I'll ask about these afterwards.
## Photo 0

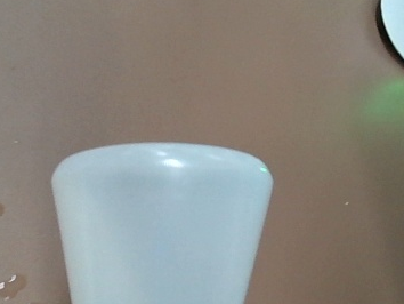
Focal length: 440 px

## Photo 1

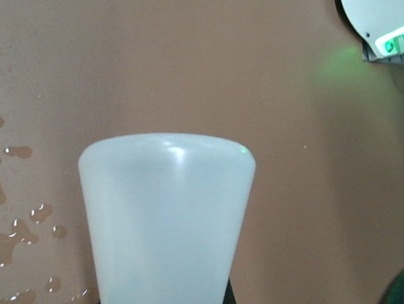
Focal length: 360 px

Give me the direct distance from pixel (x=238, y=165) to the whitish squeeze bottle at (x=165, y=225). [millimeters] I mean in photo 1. 32 millimetres
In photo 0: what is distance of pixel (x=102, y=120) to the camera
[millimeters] 358 millimetres
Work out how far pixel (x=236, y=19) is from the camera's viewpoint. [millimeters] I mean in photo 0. 468 millimetres
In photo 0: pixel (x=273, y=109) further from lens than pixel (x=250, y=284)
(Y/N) Y
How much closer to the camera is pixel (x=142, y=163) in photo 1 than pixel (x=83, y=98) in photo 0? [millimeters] 242 millimetres
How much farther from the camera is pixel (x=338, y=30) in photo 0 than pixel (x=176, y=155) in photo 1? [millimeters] 431 millimetres
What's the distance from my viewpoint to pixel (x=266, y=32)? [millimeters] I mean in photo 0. 482 millimetres
